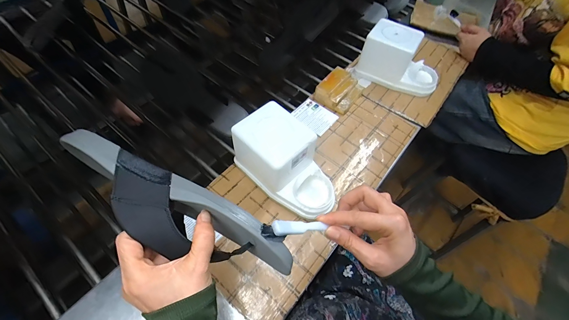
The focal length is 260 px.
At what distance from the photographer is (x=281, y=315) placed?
370 mm

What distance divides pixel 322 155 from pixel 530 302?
132.9cm

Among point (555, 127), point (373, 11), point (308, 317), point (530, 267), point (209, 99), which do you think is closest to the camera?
point (308, 317)

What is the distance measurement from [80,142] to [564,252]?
6.331 ft

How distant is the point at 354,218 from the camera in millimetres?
272

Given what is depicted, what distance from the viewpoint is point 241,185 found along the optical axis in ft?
1.56

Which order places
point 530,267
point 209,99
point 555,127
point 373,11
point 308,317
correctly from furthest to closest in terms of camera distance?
point 530,267
point 373,11
point 555,127
point 209,99
point 308,317

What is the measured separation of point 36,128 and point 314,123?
3.162 feet

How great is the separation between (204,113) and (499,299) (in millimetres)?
1458

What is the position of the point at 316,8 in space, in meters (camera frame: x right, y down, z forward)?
(0.092, -0.431, 0.750)

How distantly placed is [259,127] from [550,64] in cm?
70.9

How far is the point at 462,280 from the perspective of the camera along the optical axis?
124.5 centimetres

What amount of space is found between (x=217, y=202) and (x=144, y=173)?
0.266 ft

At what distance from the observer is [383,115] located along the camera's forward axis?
1.947 ft

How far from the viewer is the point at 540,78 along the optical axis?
657mm

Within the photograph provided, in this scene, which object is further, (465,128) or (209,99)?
(465,128)

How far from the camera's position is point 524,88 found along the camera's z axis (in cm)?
67.4

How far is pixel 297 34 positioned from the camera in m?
0.72

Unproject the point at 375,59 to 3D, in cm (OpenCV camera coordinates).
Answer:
(21.6, -23.8, 62.3)

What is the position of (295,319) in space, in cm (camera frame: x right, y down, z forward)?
(1.7, 25.6, 42.0)

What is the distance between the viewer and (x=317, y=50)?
815mm

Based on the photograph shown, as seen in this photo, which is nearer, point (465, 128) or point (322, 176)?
point (322, 176)

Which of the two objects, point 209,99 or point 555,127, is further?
point 555,127
